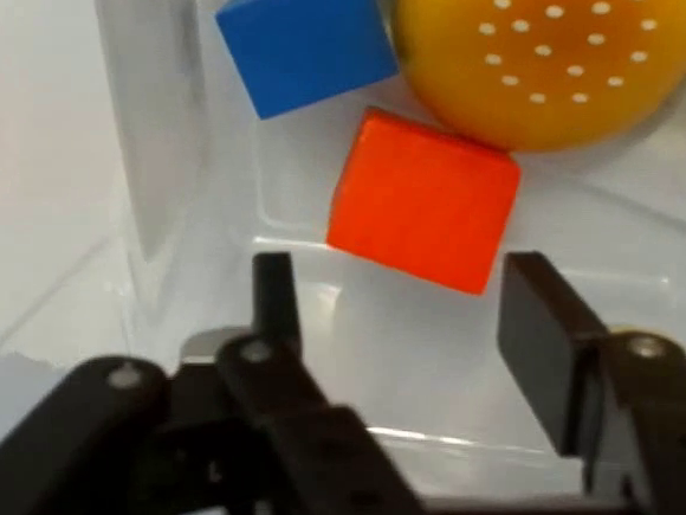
* **depth excess of the red block at (426, 199) over the surface at (674, 388):** 4.3 in
* **depth gap the surface at (652, 165) vs the blue block at (308, 36):** 1.5 in
* **estimated depth of the surface at (474, 414):** 12.8 in
* **depth order the surface at (547, 128) vs the surface at (246, 133) - farther:** The surface at (246, 133)
